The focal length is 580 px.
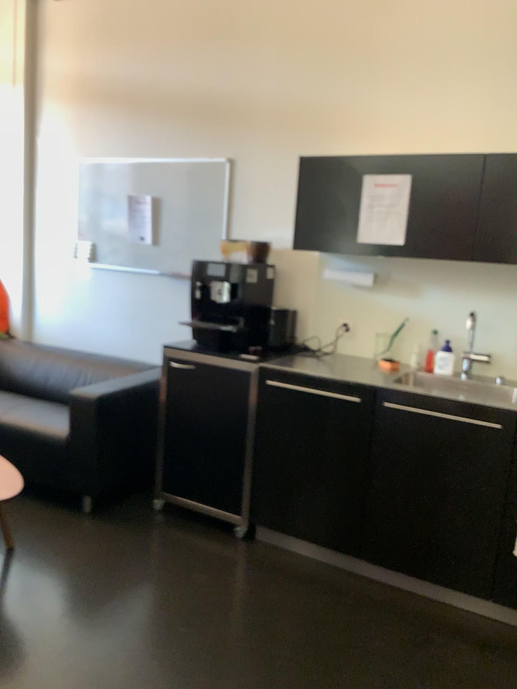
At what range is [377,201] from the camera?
2613mm

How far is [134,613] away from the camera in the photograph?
2.23m

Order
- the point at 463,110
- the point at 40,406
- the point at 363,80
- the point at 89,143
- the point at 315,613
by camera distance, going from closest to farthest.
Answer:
the point at 315,613, the point at 463,110, the point at 363,80, the point at 40,406, the point at 89,143

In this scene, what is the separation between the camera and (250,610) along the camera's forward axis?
2.30m

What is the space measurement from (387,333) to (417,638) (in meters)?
1.42

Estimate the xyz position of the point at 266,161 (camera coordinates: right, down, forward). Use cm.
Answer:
(4, -101, 325)

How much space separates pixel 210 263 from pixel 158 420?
87 centimetres

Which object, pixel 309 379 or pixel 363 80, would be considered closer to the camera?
pixel 309 379

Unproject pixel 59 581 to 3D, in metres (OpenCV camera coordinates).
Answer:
(-0.83, 0.99, 2.40)

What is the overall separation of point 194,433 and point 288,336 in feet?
2.48

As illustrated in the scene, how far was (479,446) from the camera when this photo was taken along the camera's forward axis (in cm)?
227

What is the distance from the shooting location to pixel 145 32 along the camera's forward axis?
3547 millimetres

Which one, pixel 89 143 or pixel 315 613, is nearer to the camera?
pixel 315 613

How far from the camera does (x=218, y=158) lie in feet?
11.1

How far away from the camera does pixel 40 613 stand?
7.21 feet

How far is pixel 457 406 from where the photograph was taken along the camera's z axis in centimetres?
229

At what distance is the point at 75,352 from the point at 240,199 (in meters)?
1.67

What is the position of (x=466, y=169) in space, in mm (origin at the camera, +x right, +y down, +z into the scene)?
(861, -722, 2432)

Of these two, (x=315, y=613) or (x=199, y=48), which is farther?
(x=199, y=48)

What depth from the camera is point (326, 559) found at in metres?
2.69

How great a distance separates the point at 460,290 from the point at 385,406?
79cm

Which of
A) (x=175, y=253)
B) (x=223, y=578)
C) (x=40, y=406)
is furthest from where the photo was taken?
(x=175, y=253)

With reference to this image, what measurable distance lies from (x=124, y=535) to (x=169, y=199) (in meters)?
1.97
